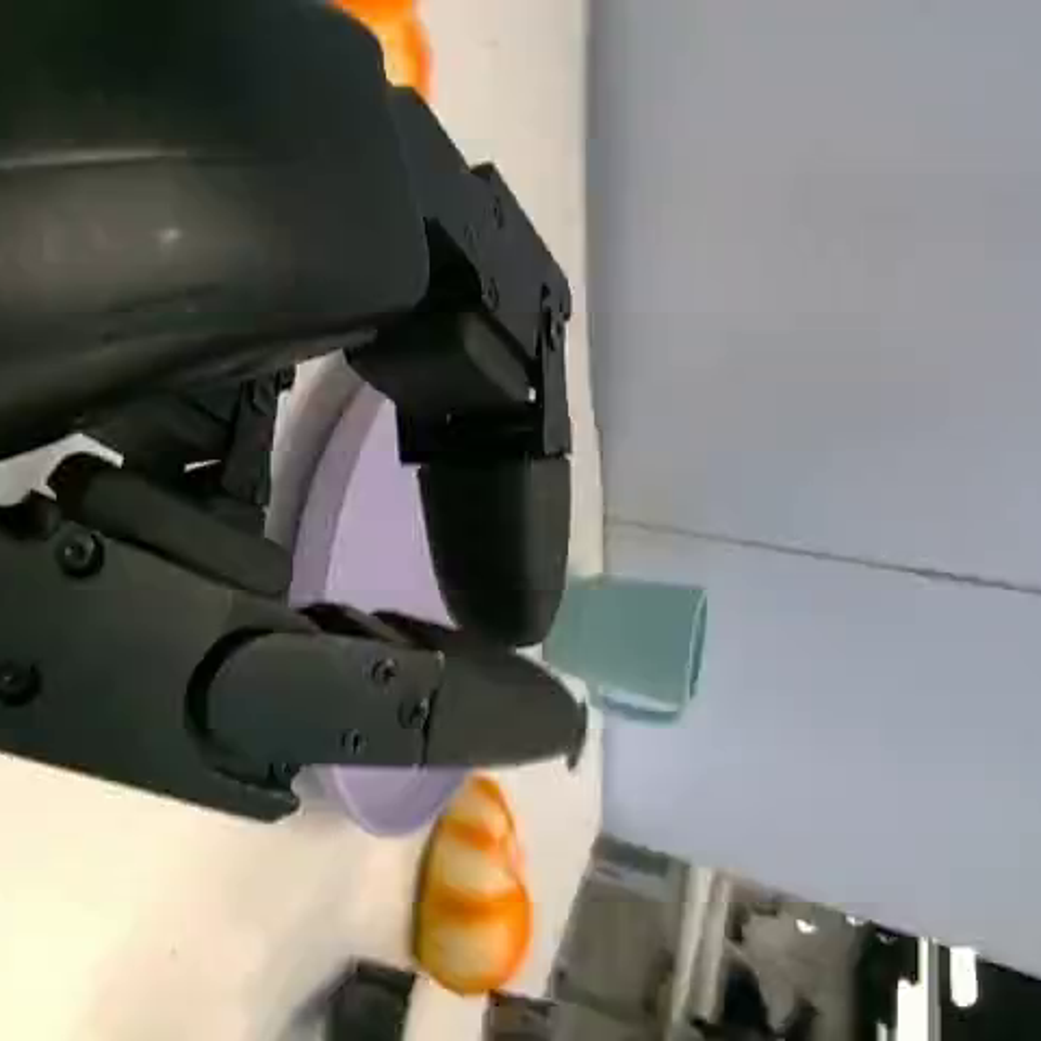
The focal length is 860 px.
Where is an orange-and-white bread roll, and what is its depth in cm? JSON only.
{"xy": [476, 901], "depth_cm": 41.3}
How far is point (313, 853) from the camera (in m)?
0.334
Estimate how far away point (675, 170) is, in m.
0.536
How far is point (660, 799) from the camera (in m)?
0.797
